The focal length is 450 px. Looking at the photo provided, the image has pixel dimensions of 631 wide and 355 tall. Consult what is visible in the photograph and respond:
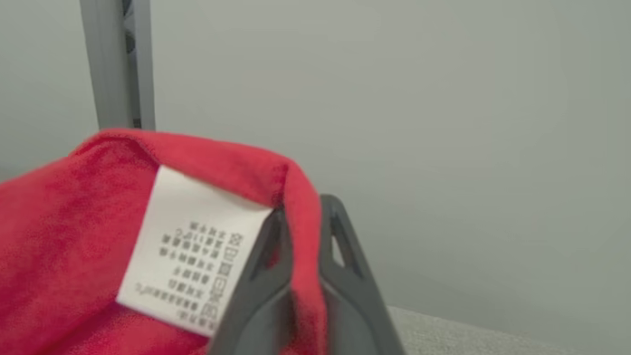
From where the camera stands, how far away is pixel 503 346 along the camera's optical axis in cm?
26.5

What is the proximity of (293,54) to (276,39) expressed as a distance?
2.2 centimetres

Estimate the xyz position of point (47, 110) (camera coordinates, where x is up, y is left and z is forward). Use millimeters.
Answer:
(83, 333, 539)

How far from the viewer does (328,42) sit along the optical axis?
41.4 cm

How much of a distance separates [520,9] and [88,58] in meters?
0.430

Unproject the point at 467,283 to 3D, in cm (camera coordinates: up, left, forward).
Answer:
(-12.7, -18.0, 54.1)

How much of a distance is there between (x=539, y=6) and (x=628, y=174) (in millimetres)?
180

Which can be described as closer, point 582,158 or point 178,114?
point 582,158

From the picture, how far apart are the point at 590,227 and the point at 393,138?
0.709ft

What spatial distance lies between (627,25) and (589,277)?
272mm

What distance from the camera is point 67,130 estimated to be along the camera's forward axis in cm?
55.0

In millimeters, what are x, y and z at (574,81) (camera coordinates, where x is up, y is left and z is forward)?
(81, -216, 378)

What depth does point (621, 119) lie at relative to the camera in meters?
0.386

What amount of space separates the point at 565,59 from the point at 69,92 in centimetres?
51.5

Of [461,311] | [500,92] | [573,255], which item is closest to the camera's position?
[500,92]

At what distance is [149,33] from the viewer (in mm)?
451

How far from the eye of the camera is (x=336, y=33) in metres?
0.407

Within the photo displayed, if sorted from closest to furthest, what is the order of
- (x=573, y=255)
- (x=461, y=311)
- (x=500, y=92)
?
(x=500, y=92) < (x=573, y=255) < (x=461, y=311)

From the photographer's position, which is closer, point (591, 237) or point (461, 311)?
point (591, 237)

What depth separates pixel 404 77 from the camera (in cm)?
41.5

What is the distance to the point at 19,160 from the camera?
604 mm

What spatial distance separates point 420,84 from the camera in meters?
0.415
